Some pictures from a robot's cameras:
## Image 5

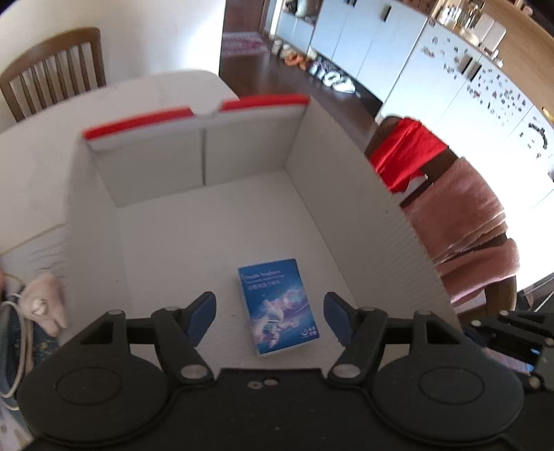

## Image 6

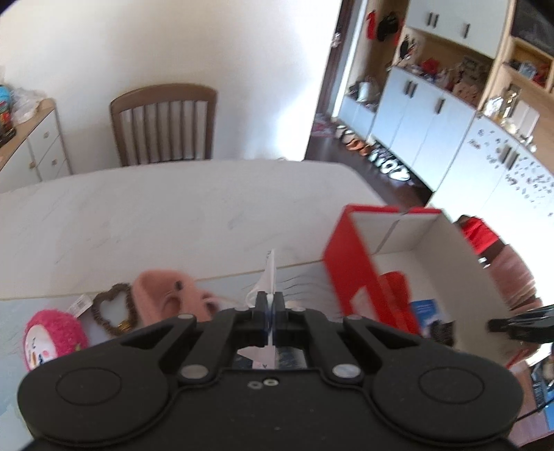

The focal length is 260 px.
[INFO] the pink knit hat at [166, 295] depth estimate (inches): 10
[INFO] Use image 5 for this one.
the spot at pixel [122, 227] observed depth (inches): 9
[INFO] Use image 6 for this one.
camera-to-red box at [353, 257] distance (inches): 11
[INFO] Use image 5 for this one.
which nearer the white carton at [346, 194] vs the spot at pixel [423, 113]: white carton at [346, 194]
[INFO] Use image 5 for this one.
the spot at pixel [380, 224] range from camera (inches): 8
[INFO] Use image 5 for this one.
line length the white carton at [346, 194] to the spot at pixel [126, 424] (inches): 9
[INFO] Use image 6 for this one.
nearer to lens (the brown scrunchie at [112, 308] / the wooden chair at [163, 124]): brown scrunchie
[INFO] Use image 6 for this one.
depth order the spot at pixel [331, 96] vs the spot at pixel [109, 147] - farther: spot at pixel [331, 96]
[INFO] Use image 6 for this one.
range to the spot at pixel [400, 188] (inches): 78
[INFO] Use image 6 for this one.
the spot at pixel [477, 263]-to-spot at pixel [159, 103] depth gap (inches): 21
